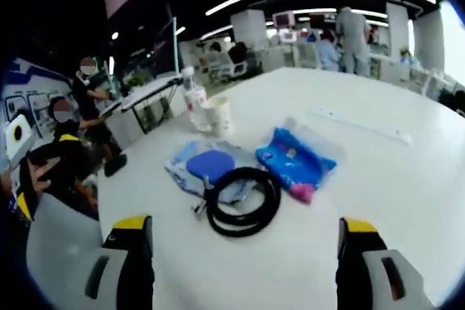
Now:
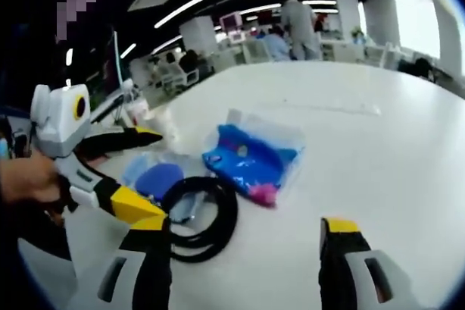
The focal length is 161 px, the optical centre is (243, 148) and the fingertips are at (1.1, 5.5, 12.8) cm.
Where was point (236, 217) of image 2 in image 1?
[278, 206]
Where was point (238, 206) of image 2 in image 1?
[281, 198]
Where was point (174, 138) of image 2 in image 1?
[227, 129]
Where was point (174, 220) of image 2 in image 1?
[223, 200]
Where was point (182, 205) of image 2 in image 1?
[232, 189]
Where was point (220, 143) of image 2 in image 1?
[273, 143]
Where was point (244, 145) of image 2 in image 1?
[294, 149]
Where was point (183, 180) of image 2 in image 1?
[236, 169]
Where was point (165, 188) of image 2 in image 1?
[218, 173]
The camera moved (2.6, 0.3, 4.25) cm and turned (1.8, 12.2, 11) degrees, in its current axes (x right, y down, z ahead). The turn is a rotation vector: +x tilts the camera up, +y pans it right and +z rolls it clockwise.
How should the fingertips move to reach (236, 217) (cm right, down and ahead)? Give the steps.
Match in image 1: (278, 206)
Lens distortion: too large to triangulate
Depth ~ 16.1 cm
Right of the camera ~ -0.7 cm
Down from the camera ~ 7.4 cm
From the fingertips = (right, down, depth) - fingertips = (-0.7, 7.4, 16.1) - (1.1, 5.5, 12.8) = (-1.8, 1.9, 3.3) cm
Between the fingers? no
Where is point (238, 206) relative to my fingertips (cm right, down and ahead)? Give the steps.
Match in image 1: (281, 198)
Lens distortion: too large to triangulate
Depth ~ 18.5 cm
Right of the camera ~ -0.5 cm
Down from the camera ~ 7.0 cm
From the fingertips = (right, down, depth) - fingertips = (-0.5, 7.0, 18.5) - (1.1, 5.5, 12.8) = (-1.6, 1.5, 5.7) cm
Between the fingers? no
